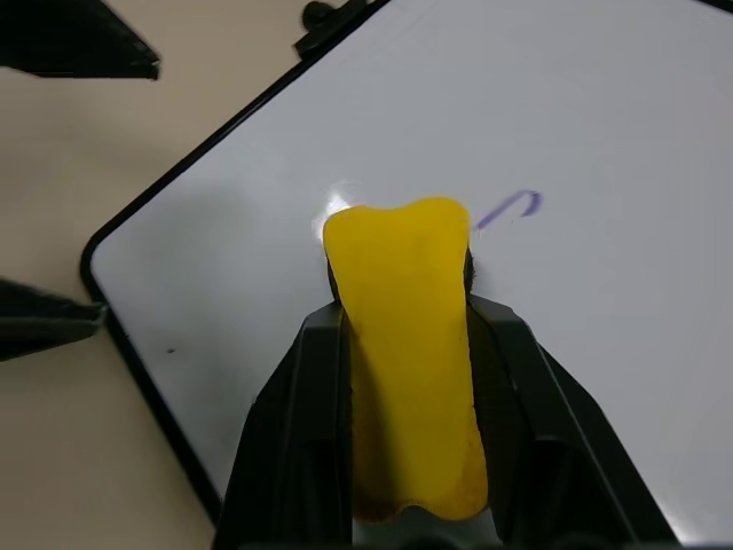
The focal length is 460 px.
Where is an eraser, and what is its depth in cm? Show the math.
Location: (408, 334)
Edges: (394, 209), (415, 507)
Size in pixels = √((415 - 394)² + (507 - 209)²) = 299 px
True size ≈ 6.2 cm
Distance from the camera = focal length × true size / size in pixels = 460 × 6.2 / 299 = 9.5 cm
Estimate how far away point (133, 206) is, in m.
0.14
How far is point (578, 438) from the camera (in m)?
0.06
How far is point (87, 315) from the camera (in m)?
0.09
